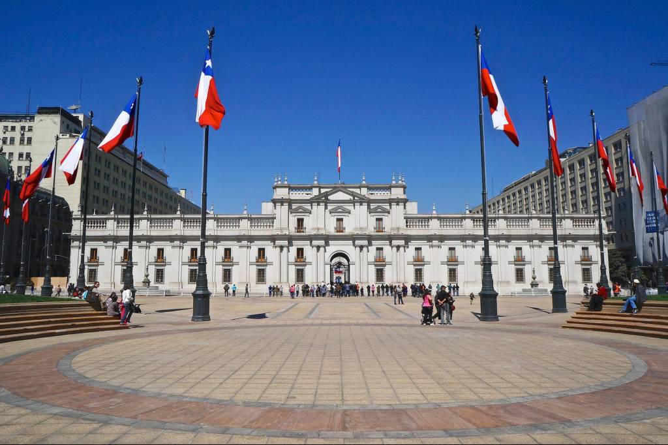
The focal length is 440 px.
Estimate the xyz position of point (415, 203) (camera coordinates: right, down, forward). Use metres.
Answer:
(11.01, -2.61, 59.62)

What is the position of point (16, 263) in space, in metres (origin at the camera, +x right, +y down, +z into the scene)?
(-43.52, 5.68, 60.34)

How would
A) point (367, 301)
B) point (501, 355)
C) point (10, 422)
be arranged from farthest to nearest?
point (367, 301) > point (501, 355) > point (10, 422)

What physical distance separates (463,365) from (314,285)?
1837 inches

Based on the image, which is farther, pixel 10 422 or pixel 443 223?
pixel 443 223

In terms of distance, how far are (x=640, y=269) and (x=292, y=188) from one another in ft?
166

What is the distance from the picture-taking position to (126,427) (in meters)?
5.35

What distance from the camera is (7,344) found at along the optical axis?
12.2 m

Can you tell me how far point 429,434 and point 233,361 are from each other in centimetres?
568

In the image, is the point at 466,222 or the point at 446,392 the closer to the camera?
the point at 446,392

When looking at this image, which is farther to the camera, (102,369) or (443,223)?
(443,223)

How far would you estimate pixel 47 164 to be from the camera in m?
25.5

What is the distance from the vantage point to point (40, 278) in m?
53.5

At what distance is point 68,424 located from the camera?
215 inches

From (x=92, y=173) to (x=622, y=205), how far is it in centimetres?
8279

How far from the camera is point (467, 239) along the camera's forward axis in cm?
5647

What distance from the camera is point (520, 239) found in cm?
5591

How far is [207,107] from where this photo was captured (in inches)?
712

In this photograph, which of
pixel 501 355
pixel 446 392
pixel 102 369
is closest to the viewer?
pixel 446 392

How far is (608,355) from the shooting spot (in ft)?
33.9

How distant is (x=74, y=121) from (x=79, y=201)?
14.9 meters

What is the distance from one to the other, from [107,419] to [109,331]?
11.6m

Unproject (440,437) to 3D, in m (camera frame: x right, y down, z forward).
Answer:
(1.22, 2.45, 5.02)
